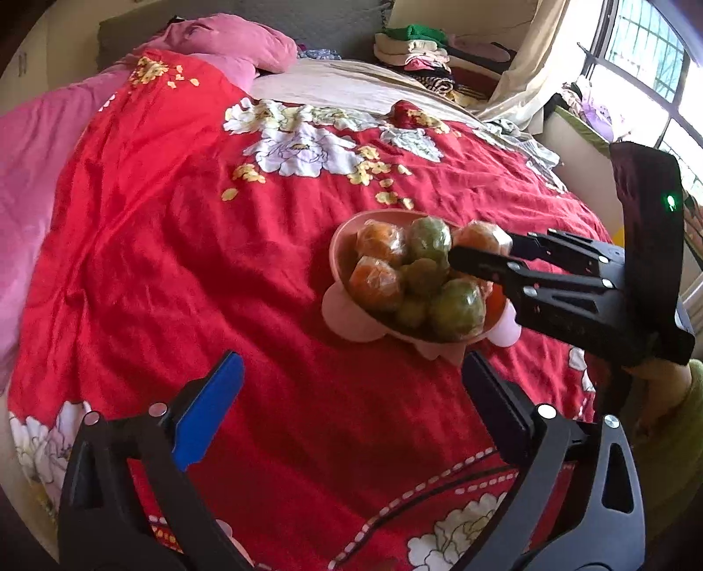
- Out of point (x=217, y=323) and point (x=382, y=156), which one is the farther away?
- point (x=382, y=156)
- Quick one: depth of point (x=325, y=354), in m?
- 0.162 m
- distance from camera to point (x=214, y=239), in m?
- 0.192 m
